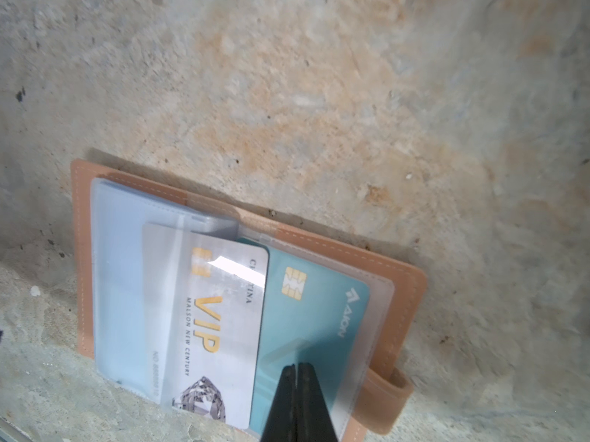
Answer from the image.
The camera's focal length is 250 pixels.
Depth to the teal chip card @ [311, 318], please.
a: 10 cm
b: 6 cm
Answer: a: 10 cm
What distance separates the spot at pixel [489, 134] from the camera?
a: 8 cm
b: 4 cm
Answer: a: 8 cm
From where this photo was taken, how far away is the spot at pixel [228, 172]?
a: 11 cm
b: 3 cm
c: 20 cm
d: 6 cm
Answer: a: 11 cm
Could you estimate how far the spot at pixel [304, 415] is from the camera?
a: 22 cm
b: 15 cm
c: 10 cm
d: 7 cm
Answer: d: 7 cm
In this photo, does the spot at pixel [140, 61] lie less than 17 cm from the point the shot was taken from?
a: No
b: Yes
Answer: b: Yes
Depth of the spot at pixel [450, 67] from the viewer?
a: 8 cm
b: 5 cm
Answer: a: 8 cm
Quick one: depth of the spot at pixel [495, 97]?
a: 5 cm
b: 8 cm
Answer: b: 8 cm
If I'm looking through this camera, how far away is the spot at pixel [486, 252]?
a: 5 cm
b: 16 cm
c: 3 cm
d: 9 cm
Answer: d: 9 cm
